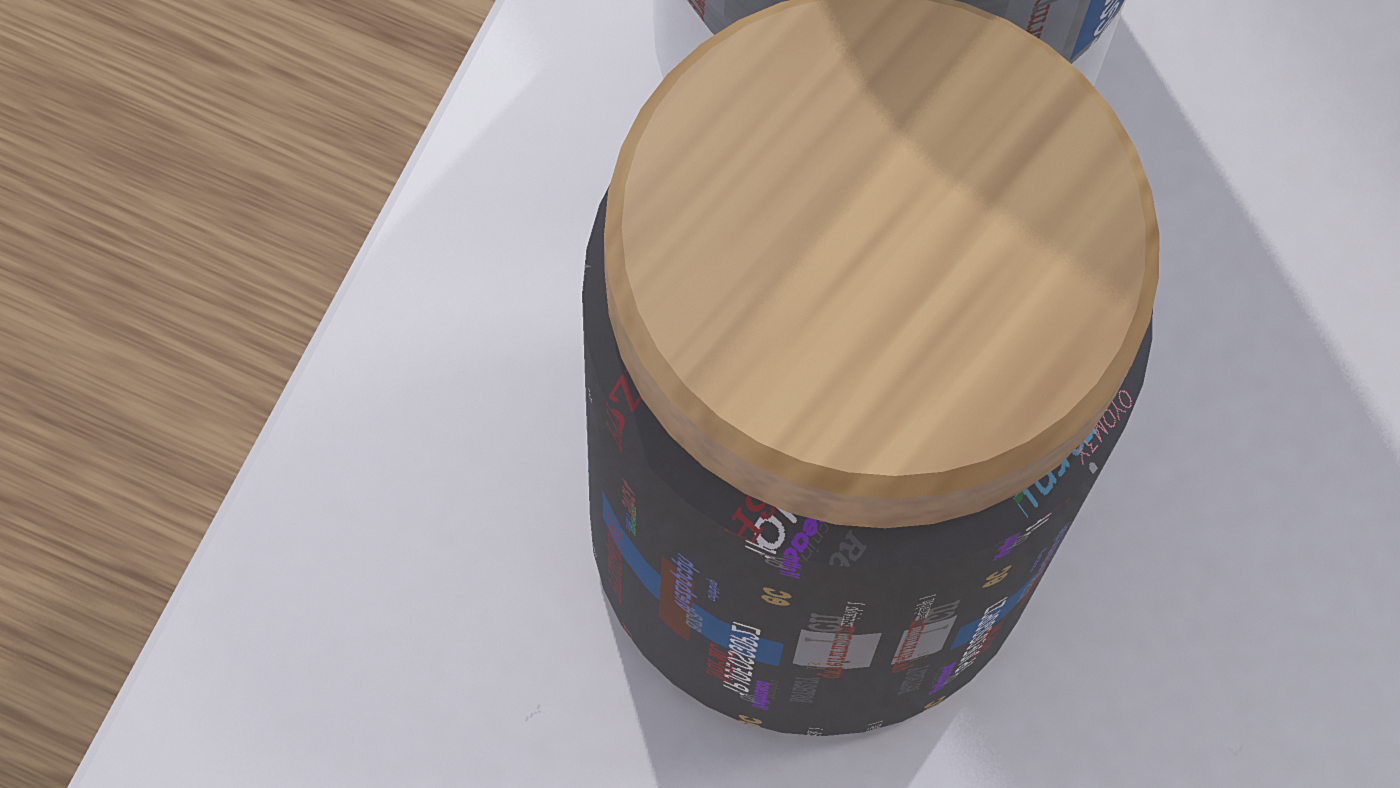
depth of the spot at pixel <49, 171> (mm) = 1195
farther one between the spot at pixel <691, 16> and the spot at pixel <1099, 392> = spot at pixel <691, 16>
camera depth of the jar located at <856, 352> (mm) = 288
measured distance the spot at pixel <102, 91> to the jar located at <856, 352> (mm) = 981
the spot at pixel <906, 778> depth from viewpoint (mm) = 387
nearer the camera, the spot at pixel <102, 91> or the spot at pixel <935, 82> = spot at pixel <935, 82>
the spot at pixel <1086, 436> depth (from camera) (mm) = 298
